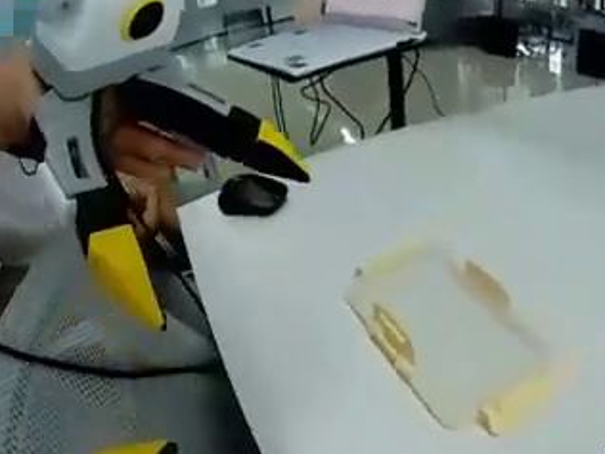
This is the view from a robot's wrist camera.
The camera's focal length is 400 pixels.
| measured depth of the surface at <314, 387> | 29.2 centimetres. |
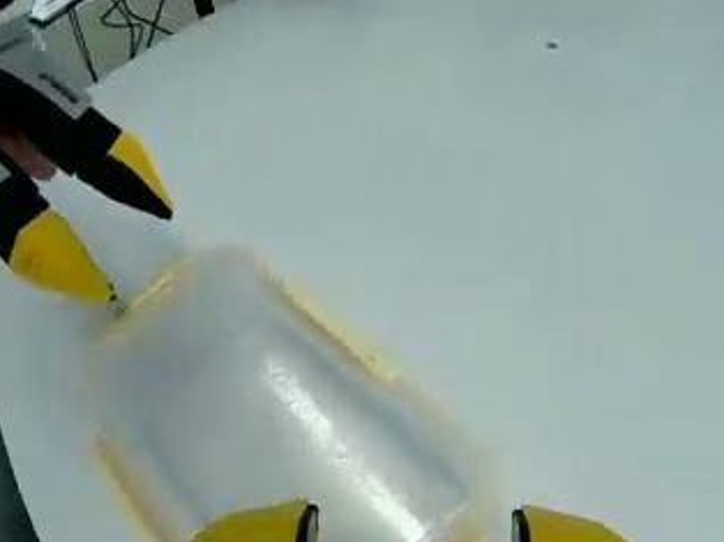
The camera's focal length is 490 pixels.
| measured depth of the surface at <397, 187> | 33.3 centimetres. |
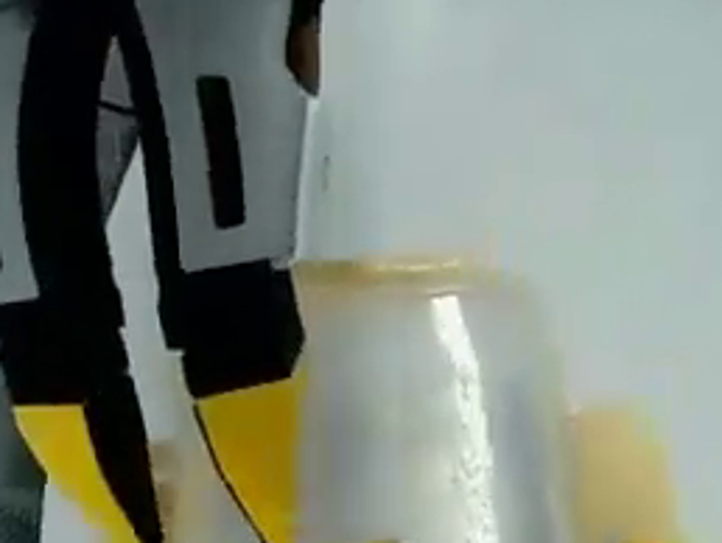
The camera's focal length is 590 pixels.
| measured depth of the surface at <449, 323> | 25.6 centimetres. |
